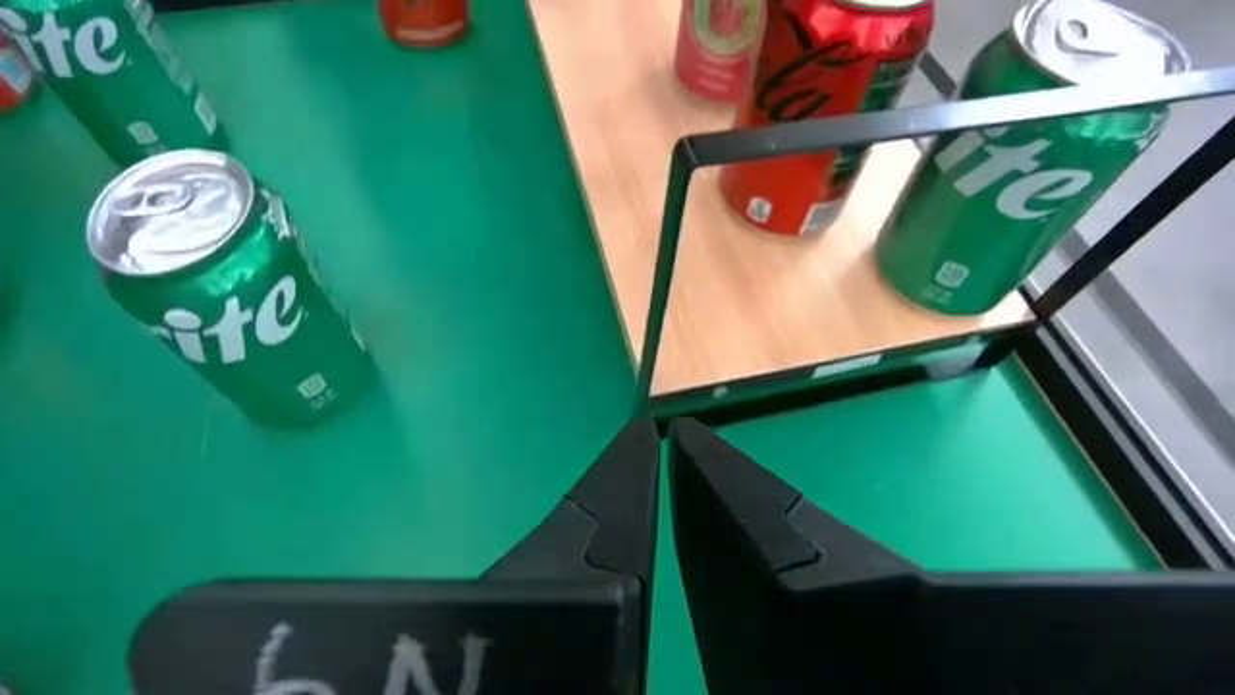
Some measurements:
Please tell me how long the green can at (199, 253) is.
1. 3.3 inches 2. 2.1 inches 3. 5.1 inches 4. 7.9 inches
3. 5.1 inches

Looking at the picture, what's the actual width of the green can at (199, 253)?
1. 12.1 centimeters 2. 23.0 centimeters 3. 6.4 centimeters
3. 6.4 centimeters

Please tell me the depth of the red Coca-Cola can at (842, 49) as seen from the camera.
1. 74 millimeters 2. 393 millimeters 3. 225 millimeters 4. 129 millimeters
3. 225 millimeters

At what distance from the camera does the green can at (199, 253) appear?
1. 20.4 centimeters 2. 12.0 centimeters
1. 20.4 centimeters

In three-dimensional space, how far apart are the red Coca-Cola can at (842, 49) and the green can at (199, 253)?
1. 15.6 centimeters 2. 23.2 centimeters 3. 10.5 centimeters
2. 23.2 centimeters

